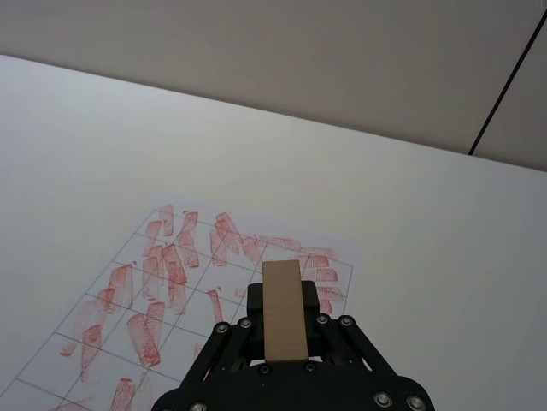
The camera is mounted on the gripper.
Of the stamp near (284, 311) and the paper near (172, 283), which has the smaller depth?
stamp
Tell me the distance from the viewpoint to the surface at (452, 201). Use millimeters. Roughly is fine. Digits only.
369
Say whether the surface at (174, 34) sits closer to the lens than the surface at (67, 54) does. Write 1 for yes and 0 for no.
1
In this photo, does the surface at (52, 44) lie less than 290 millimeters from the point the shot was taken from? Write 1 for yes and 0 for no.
0
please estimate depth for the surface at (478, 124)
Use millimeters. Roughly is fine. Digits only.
401
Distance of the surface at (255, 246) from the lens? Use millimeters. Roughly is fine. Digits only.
320
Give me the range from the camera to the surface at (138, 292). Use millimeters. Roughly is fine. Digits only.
280
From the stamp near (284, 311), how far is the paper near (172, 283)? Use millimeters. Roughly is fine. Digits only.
174
